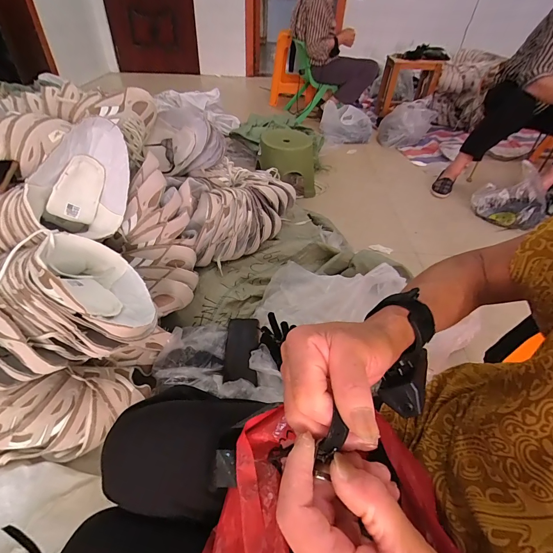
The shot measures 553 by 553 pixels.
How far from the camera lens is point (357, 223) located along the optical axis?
57.18 inches

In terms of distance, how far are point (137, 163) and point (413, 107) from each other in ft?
5.915

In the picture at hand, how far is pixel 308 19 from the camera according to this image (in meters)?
1.874

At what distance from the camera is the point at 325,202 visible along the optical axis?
152.8 cm

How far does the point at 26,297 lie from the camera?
0.479 meters

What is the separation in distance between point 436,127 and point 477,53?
470mm

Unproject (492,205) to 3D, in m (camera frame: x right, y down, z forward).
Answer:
(0.903, -0.298, 1.392)

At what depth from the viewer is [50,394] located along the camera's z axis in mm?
572

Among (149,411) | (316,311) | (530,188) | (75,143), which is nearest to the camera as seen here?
(149,411)

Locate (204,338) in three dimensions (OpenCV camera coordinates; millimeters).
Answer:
(-167, 143, 716)

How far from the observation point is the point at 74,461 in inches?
23.73

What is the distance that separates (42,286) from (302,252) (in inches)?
24.69

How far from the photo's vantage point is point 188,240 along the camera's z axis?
770 mm

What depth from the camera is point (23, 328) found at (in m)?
0.498

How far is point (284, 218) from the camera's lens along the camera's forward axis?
1032mm

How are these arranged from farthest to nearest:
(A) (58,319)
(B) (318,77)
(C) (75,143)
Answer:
1. (B) (318,77)
2. (C) (75,143)
3. (A) (58,319)

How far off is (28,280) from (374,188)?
1.572 meters

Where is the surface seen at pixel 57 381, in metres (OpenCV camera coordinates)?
(-0.432, 0.207, 0.594)

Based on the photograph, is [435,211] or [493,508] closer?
[493,508]

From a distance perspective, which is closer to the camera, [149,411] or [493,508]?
[493,508]

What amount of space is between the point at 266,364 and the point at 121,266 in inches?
13.09

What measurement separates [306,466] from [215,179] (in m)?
0.968

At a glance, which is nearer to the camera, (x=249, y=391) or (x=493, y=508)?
(x=493, y=508)
